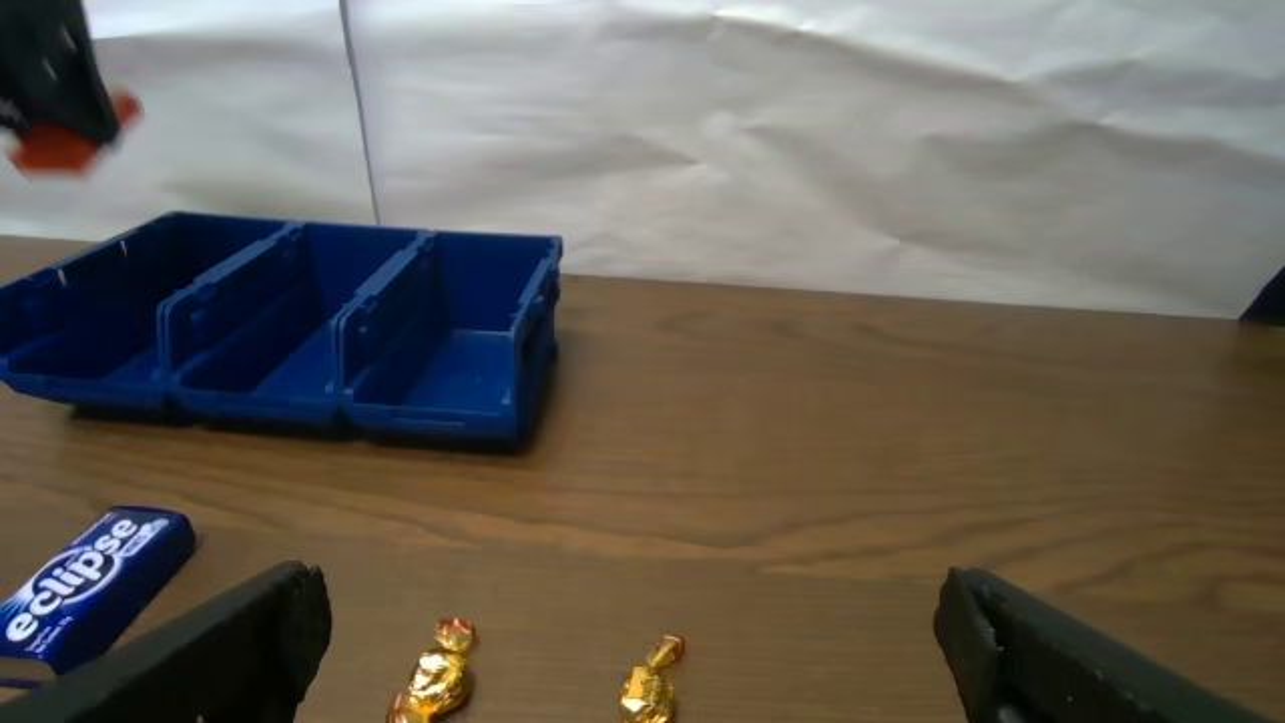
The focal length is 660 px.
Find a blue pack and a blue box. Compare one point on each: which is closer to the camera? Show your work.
Blue pack: at (83, 599), depth ≈ 25.6 cm
Blue box: at (221, 318), depth ≈ 39.3 cm
Compare the depths: 25.6 < 39.3
Answer: blue pack
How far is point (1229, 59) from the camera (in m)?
0.493
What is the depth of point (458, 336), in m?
0.499
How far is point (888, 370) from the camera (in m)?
0.493
